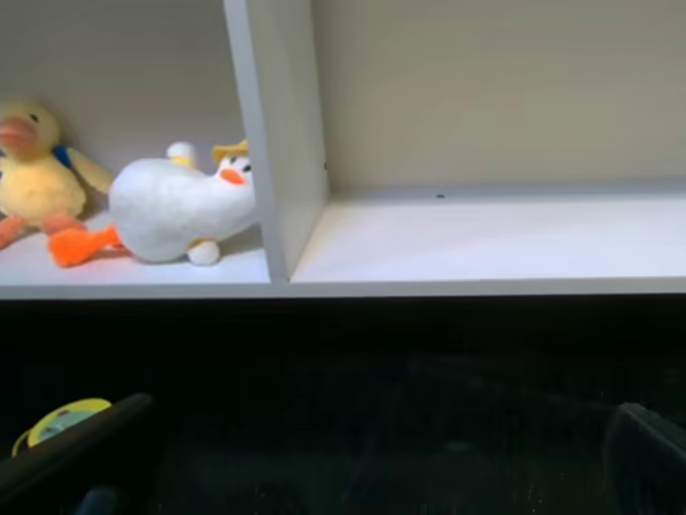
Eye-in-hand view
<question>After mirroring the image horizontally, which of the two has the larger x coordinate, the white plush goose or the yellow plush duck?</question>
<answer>the yellow plush duck</answer>
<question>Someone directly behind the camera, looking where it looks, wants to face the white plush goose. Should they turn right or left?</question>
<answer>left</answer>
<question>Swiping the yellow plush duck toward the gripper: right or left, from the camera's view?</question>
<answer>right</answer>
